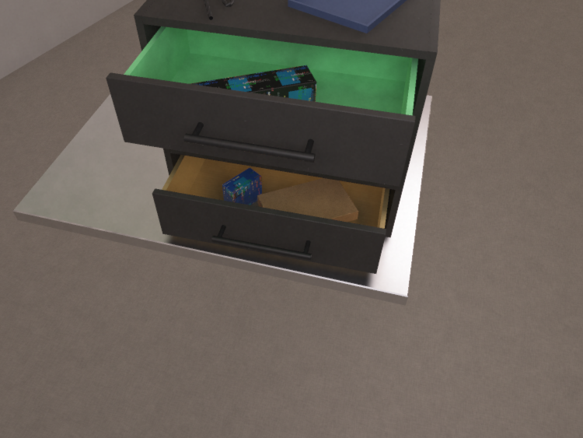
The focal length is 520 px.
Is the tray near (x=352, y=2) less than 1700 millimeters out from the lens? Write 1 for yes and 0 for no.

1

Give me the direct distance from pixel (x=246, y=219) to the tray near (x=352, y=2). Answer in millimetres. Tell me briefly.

Roughly 370 millimeters.

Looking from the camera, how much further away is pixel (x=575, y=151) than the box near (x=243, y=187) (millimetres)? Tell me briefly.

1631 millimeters.

